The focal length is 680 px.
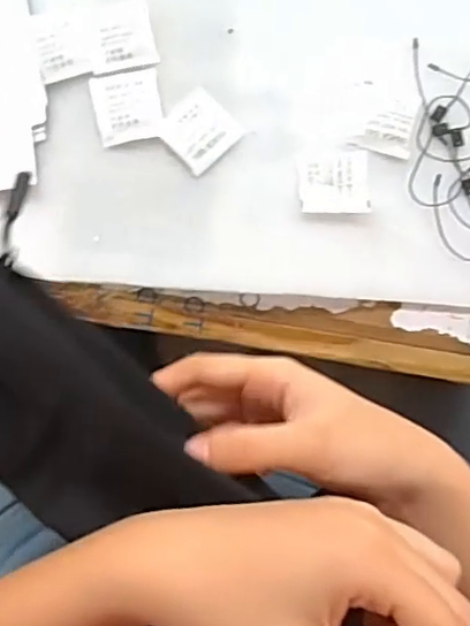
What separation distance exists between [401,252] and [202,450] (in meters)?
0.19

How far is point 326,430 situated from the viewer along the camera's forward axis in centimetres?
30.8

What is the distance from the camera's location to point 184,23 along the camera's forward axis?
1.354 feet

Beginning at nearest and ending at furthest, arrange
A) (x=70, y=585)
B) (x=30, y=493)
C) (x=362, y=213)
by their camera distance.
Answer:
1. (x=70, y=585)
2. (x=30, y=493)
3. (x=362, y=213)

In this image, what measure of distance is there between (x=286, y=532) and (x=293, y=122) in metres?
0.26

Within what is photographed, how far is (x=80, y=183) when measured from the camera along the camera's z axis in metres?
0.41

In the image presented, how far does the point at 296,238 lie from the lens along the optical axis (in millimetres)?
406

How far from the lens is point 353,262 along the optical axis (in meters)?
0.41

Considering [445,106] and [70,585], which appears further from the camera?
[445,106]

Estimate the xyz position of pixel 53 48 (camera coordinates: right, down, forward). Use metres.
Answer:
(-0.110, -0.162, 0.407)

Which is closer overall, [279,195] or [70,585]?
[70,585]

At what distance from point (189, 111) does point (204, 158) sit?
0.03 meters

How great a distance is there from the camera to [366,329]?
0.42 meters

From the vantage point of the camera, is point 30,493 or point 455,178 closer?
point 30,493

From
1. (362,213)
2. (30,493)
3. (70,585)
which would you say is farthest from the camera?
(362,213)

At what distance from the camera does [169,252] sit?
1.360 ft

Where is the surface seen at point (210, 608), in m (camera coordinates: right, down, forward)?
(-0.008, 0.100, 0.242)

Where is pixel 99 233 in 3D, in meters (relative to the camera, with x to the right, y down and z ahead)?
(-0.082, -0.050, 0.414)

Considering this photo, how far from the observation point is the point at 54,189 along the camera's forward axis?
0.41 meters

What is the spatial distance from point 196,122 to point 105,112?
0.06 m

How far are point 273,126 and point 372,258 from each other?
0.10 m

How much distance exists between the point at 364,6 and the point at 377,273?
0.17 m

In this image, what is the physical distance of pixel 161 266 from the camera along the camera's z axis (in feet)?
1.36
